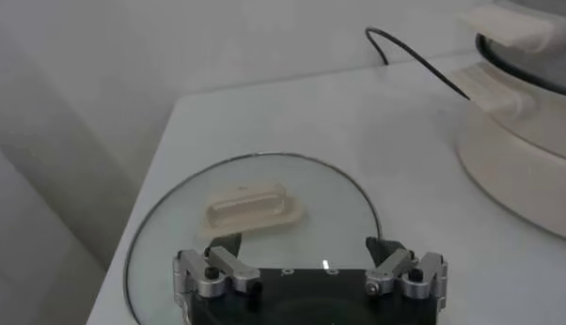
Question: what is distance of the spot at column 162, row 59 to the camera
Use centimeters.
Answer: 58.2 cm

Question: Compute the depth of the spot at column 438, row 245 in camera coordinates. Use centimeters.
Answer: 29.8 cm

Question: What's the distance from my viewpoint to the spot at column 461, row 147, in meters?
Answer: 0.381 m

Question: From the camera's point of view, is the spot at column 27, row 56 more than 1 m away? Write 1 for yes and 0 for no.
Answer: 0

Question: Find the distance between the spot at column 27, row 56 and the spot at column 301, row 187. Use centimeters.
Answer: 53.7 cm

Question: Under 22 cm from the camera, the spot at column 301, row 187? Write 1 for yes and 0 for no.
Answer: 0

